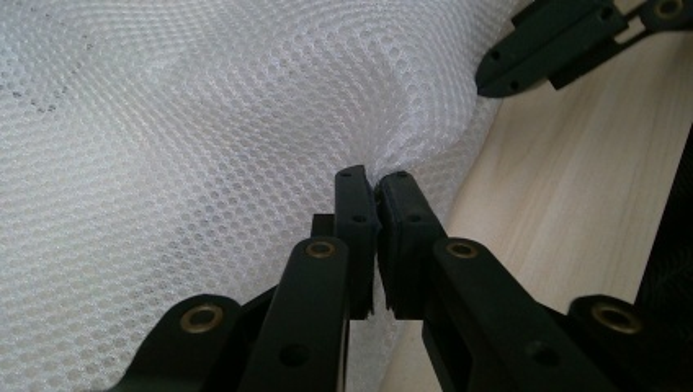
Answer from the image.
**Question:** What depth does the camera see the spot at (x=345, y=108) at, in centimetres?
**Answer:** 10.6 centimetres

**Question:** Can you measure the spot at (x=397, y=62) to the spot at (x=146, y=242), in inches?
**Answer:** 3.7 inches

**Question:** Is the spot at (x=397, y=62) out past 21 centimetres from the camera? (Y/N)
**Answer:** N

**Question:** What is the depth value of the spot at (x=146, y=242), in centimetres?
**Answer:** 11.3 centimetres

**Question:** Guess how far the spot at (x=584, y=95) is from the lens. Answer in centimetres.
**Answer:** 15.1 centimetres

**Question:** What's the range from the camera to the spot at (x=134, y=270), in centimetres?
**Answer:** 11.0 centimetres

